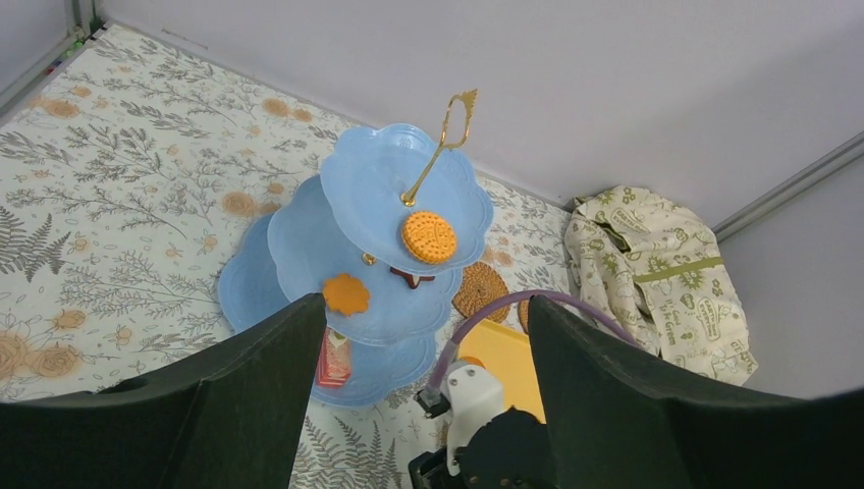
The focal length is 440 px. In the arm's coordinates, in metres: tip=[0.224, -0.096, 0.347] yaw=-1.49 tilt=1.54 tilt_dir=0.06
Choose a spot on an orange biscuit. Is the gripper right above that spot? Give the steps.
Orange biscuit: at (427, 231)
Spot straight below the gripper: (268, 480)
Gap right in the picture ≈ 0.060 m
Gap up in the picture ≈ 0.156 m
Picture right, in the arm's axes = (cos(yaw), sin(yaw)) = (cos(-1.49), sin(-1.49)) = (0.081, -0.997)
Picture up, in the arm's axes = (-sin(yaw), cos(yaw)) = (0.997, 0.081)
Move = gap right * picture right + gap up * picture up = 0.060 * (0.081, -0.997) + 0.156 * (0.997, 0.081) = (0.160, -0.047) m
Target = tip + move = (0.224, -0.096) + (0.160, -0.047) = (0.384, -0.143) m
Length of the move = sqrt(0.160^2 + (-0.047)^2) = 0.167 m
Lined up (within 0.02 m)? 0.167 >= 0.02, so no
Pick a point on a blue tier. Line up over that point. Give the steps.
Blue tier: at (373, 167)
Spot straight below the gripper: (268, 480)
Gap right in the picture ≈ 0.010 m
Gap up in the picture ≈ 0.218 m
Picture right, in the arm's axes = (cos(yaw), sin(yaw)) = (cos(-1.49), sin(-1.49)) = (0.081, -0.997)
Picture up, in the arm's axes = (-sin(yaw), cos(yaw)) = (0.997, 0.081)
Move = gap right * picture right + gap up * picture up = 0.010 * (0.081, -0.997) + 0.218 * (0.997, 0.081) = (0.218, 0.008) m
Target = tip + move = (0.224, -0.096) + (0.218, 0.008) = (0.442, -0.088) m
Length of the move = sqrt(0.218^2 + 0.008^2) = 0.218 m
Lined up before moving (within 0.02 m)? 0.218 >= 0.02, so no
